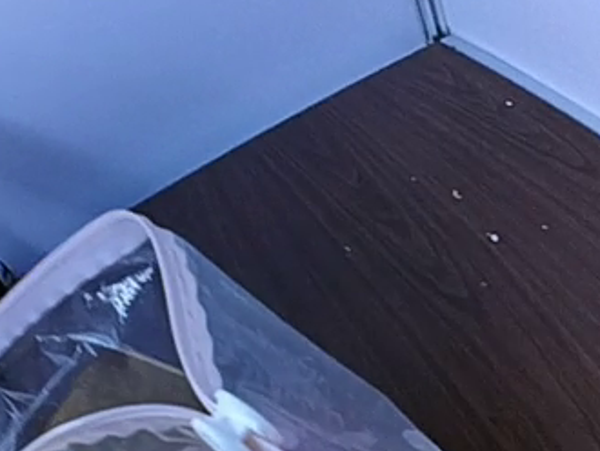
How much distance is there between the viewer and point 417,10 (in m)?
0.857

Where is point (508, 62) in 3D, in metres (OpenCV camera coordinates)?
(0.268, -0.214, 0.753)

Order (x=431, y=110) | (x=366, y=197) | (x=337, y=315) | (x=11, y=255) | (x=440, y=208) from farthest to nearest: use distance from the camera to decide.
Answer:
(x=11, y=255) → (x=431, y=110) → (x=366, y=197) → (x=440, y=208) → (x=337, y=315)

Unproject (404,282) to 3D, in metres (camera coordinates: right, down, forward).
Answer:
(0.093, 0.050, 0.541)

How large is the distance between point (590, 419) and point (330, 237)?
315mm

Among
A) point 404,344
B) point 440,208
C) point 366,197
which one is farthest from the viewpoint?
point 366,197

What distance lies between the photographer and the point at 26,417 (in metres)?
0.230

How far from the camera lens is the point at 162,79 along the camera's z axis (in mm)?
767

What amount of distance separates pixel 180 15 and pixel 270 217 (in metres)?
0.286

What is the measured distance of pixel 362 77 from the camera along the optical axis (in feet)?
2.892

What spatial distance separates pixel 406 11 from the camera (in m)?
0.851

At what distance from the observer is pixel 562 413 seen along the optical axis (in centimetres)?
40.1

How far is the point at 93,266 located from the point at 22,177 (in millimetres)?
593

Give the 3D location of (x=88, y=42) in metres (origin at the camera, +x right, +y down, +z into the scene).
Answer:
(-0.258, -0.226, 0.705)

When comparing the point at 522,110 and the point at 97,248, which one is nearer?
the point at 97,248

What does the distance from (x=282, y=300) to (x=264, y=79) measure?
1.206 feet

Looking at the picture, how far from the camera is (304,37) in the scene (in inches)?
32.11

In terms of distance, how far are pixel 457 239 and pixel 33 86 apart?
0.528m

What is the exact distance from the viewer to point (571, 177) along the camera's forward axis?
56.2 centimetres

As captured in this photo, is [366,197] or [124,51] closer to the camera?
[366,197]

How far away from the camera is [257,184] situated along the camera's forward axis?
72.8 cm

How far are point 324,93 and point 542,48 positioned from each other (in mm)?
322

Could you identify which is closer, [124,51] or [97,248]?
[97,248]
